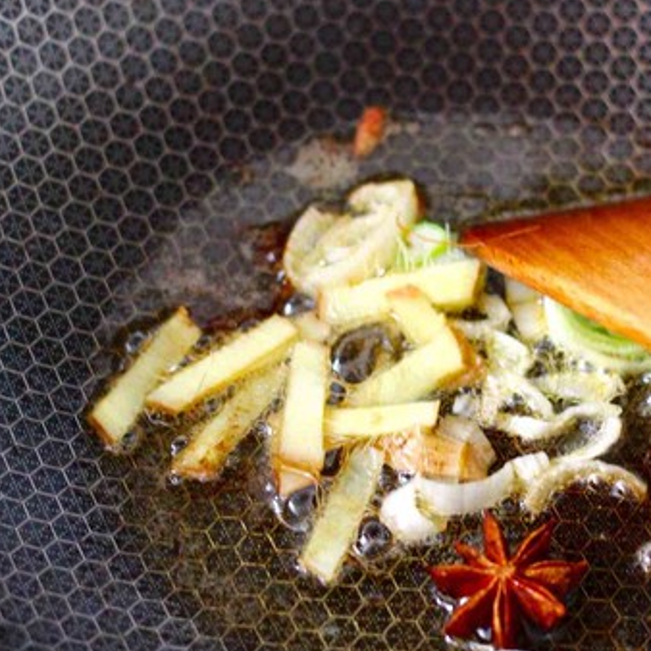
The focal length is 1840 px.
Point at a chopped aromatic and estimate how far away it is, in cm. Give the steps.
Pixel: (224, 366)
Endpoints: (151, 407), (293, 326)
Span in the image = √((293 - 151)² + (407 - 326)²) = 163 px
Actual span ≈ 3.2 cm
Distance = focal length · actual span / span in the image = 1840 · 3.2 / 163 = 36.1 cm
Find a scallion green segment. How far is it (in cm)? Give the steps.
Pixel: (592, 339)
Endpoints: (546, 311), (644, 364)
Span in the image = √((644 - 546)² + (364 - 311)²) = 111 px
Actual span ≈ 2.2 cm
Distance = focal length · actual span / span in the image = 1840 · 2.2 / 111 = 36.5 cm
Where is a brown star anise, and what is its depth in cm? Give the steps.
Pixel: (507, 586)
Endpoints: (442, 592), (586, 565)
Span in the image = √((586 - 442)² + (592 - 565)²) = 147 px
Actual span ≈ 2.6 cm
Distance = focal length · actual span / span in the image = 1840 · 2.6 / 147 = 32.5 cm
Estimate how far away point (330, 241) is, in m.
0.380
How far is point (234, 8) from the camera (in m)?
0.396
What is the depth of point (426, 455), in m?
0.346
